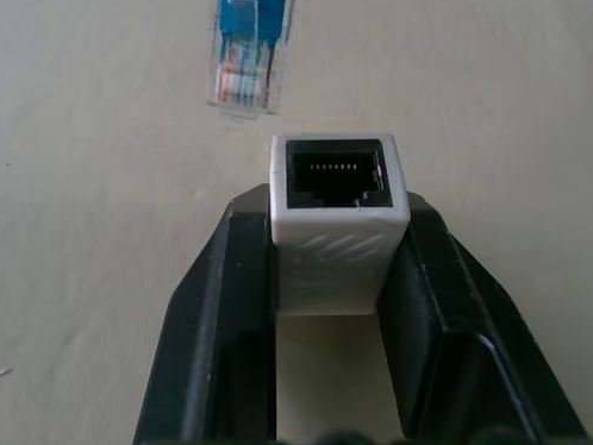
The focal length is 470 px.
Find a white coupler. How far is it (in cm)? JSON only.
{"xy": [336, 210], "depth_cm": 7.0}
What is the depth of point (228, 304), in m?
0.061
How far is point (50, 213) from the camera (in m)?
0.101
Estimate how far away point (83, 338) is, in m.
0.086
